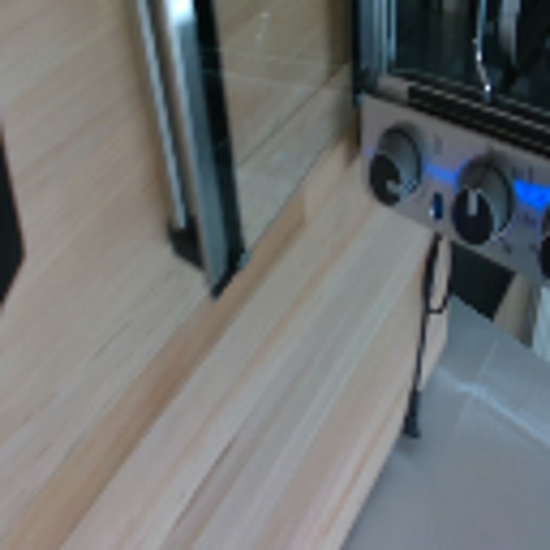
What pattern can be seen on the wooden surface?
Long streaks of wood grain

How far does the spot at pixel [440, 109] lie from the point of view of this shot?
0.373 meters

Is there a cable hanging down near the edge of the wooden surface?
Yes, a cable is hanging down near the edge of the wooden surface.

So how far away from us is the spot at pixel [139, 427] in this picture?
0.331 meters

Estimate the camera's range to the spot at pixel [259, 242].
0.384 meters

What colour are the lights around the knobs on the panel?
The lights around the knobs are blue.

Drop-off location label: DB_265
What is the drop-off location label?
DB_265

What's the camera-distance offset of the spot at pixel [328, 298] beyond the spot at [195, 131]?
0.227 meters

